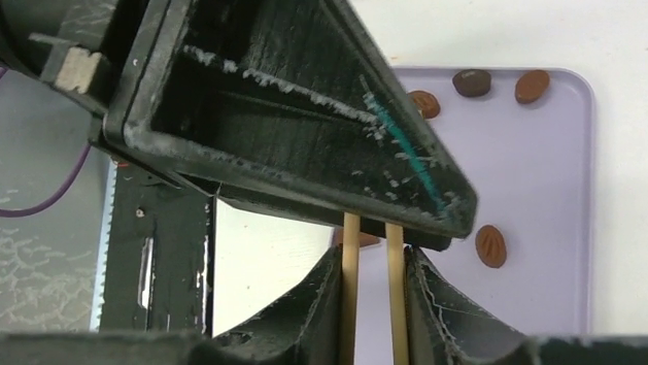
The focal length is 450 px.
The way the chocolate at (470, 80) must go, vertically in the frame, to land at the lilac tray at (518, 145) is down.
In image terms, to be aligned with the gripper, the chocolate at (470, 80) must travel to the left.
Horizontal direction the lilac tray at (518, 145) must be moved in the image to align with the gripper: left.
